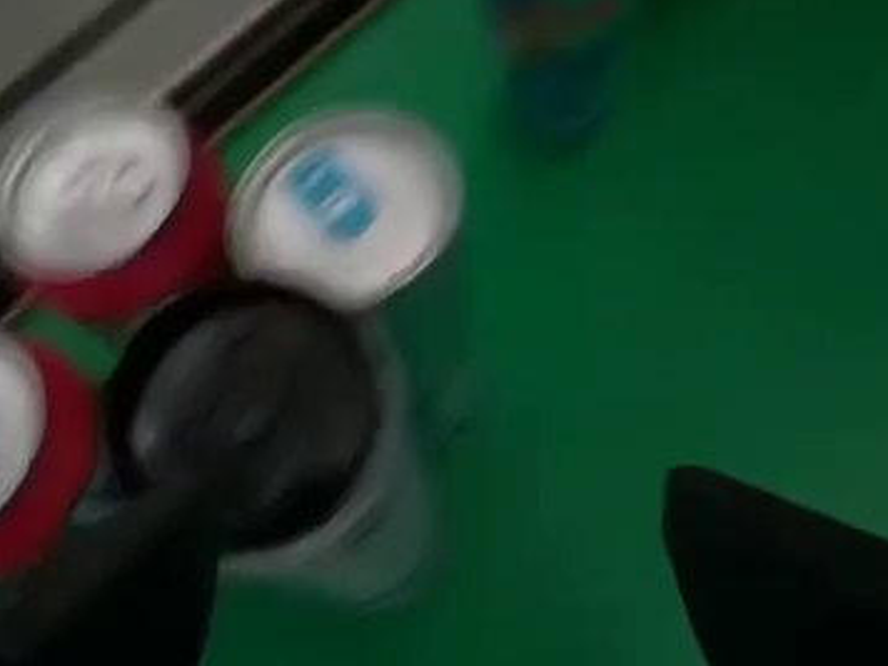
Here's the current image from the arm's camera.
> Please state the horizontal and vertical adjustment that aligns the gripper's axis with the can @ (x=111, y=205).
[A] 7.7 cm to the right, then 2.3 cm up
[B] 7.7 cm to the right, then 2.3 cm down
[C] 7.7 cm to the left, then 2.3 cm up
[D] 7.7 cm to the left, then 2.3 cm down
C
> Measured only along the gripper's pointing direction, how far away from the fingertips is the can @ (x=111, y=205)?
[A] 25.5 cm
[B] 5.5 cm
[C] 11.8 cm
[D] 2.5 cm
C
